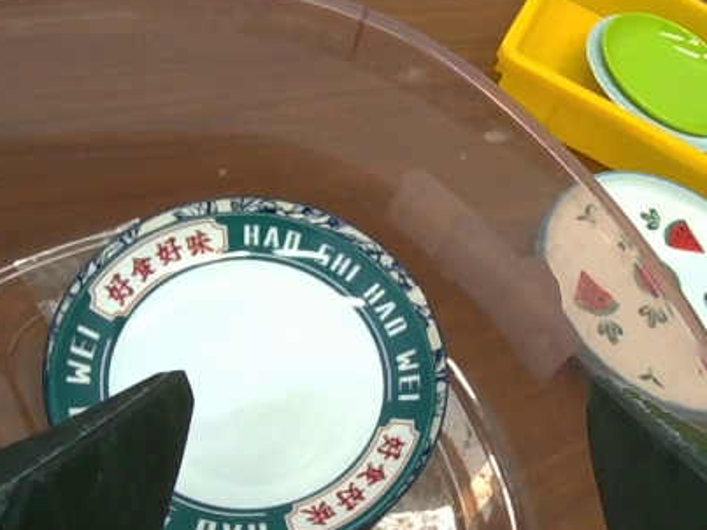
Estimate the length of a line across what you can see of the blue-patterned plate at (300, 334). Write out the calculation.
Physical size ≈ 21.3 cm
Edges: (127, 232), (380, 514)
Apparent size = √((380 - 127)² + (514 - 232)²) = 379 px
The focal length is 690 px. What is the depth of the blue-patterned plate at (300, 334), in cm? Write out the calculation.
Distance = focal length · physical size / apparent size = 690 · 21.3 / 379 = 38.8 cm
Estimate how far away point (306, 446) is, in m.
0.37
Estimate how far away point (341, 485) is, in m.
0.36
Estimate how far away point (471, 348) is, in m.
0.46
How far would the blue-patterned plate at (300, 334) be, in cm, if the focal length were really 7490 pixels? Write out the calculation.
Distance = focal length · physical size / apparent size = 7490 · 21.3 / 379 = 420.9 cm
